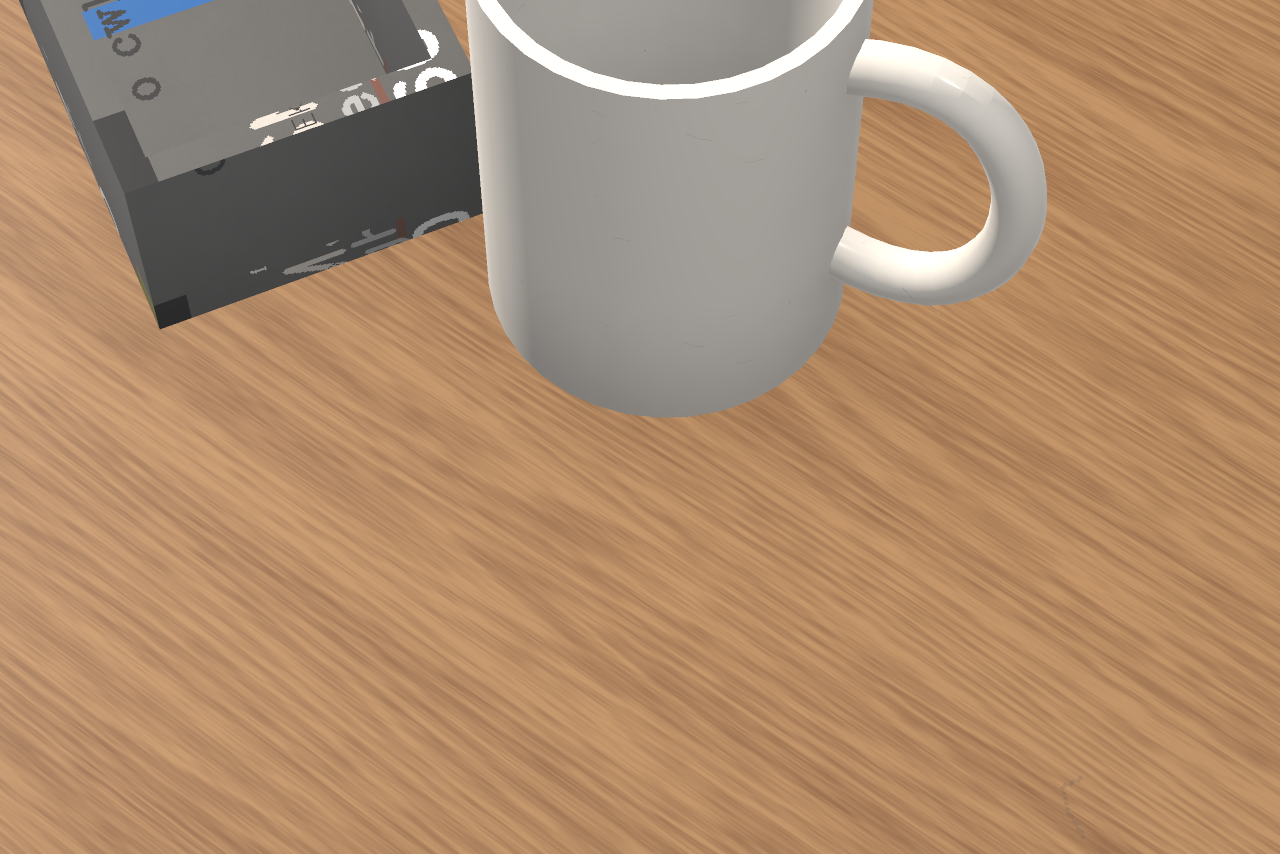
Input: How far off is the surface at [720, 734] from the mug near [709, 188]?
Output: About 100 millimeters.
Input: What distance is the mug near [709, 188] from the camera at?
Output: The camera is 496 millimeters from the mug near [709, 188].
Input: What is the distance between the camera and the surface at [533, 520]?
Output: 547 millimeters.
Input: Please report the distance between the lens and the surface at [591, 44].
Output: The camera is 563 millimeters from the surface at [591, 44].
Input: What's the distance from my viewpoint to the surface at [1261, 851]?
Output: It's roughly 512 millimeters from the lens.
